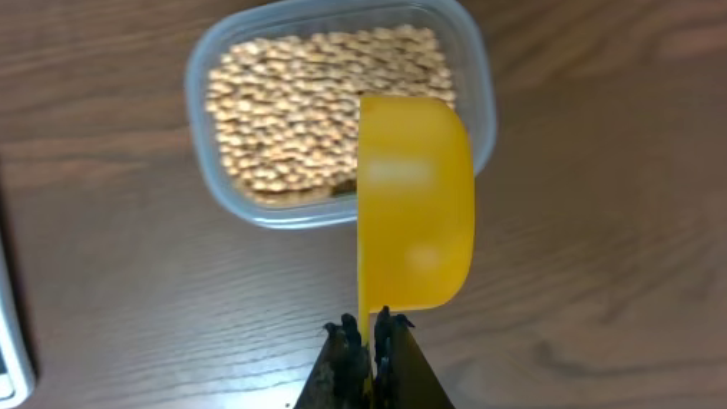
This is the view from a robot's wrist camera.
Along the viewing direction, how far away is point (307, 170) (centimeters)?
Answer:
26.2 cm or so.
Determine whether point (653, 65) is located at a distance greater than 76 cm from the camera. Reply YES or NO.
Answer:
NO
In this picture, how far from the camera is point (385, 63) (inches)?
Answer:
10.8 in or so.
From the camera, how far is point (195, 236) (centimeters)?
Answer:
31.4 cm or so.
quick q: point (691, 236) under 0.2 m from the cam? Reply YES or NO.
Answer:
NO
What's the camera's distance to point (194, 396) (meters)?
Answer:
Approximately 0.320 m.
